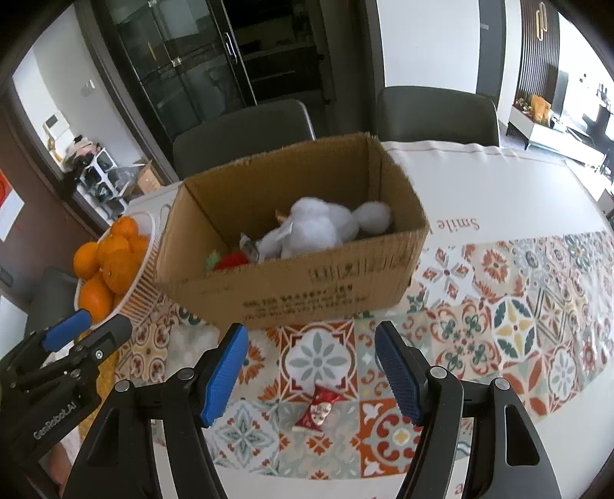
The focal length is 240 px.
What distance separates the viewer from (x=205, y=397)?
6.3cm

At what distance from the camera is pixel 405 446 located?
190 millimetres

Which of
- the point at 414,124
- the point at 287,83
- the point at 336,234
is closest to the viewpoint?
the point at 336,234

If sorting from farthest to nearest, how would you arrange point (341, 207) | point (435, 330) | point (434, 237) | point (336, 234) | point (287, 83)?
point (287, 83), point (434, 237), point (435, 330), point (341, 207), point (336, 234)

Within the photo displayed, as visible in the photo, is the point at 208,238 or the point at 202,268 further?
the point at 208,238

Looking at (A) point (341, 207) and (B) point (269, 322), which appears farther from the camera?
(B) point (269, 322)

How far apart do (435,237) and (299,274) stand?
250 mm

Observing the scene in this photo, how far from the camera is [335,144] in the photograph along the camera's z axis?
23.9 centimetres

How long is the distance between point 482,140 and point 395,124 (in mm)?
261

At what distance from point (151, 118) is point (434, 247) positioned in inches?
68.76

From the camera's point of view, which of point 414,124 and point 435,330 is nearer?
point 435,330

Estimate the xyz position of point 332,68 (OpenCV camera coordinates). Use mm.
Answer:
(132, -1180, 1063)

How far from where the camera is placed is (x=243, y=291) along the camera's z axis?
0.196 meters

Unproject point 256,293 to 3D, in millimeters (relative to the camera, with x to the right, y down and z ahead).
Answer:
(-47, 25, 200)

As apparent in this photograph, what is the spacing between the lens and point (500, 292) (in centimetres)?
25.5

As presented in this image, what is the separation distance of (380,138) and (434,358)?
0.495 meters

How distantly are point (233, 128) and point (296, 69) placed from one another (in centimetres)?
269.7

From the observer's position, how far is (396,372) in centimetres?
8.5

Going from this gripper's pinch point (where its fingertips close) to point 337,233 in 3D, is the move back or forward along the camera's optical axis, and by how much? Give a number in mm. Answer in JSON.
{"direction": "forward", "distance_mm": 81}

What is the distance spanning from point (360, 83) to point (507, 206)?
129.1 centimetres

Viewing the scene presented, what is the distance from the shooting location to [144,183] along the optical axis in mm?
1279

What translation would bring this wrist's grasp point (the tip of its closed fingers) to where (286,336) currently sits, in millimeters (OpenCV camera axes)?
(-31, 54, 158)

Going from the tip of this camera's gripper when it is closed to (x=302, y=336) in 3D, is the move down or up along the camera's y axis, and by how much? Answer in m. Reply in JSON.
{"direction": "down", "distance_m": 0.053}

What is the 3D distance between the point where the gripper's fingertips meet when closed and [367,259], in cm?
7.3

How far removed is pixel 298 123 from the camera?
46.2cm

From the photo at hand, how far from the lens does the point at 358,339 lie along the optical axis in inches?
10.64

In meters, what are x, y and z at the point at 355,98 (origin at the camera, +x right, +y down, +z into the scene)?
(0.290, -1.067, 1.235)
